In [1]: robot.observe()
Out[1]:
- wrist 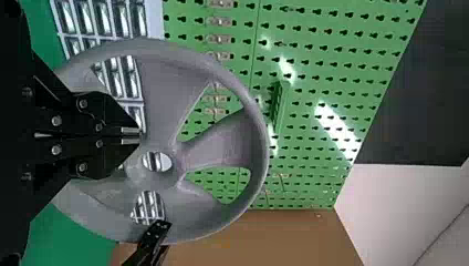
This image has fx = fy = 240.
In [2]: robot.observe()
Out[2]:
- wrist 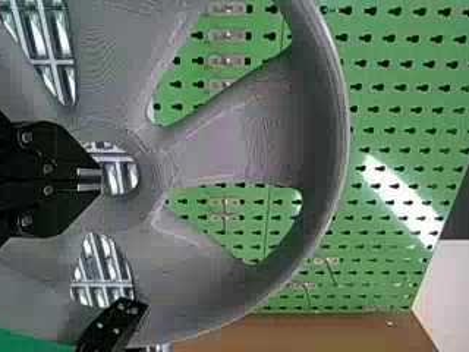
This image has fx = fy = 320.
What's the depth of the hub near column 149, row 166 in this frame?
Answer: Around 17.8 cm
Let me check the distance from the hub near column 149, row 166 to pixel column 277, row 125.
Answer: Around 8.2 cm
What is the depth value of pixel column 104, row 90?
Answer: Around 16.5 cm
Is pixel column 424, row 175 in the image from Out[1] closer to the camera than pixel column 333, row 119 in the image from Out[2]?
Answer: No
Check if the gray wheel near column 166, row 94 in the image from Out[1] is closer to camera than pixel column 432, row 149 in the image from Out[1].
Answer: Yes
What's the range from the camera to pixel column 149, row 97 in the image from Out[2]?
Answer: Around 17.4 cm
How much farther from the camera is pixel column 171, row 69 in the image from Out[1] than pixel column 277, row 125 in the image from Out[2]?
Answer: 6.3 cm
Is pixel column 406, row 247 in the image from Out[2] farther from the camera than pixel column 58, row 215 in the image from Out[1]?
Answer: Yes
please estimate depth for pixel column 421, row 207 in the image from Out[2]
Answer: Around 85.3 cm
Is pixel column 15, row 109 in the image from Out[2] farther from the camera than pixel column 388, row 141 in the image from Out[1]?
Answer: No
